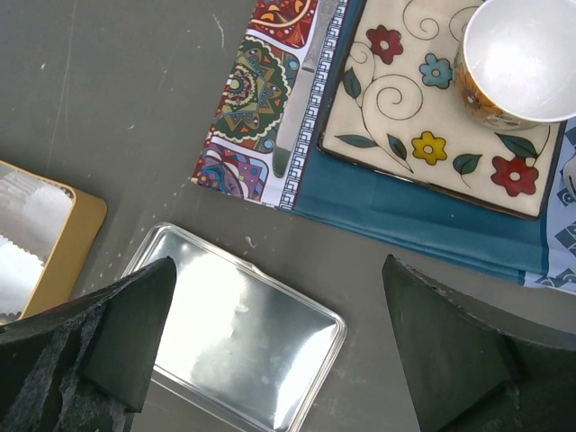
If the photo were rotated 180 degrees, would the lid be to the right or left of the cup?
Right.
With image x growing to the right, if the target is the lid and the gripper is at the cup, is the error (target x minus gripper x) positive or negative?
Negative.
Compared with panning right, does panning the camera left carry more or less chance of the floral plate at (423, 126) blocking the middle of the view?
Less.
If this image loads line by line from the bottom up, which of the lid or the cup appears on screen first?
The lid.
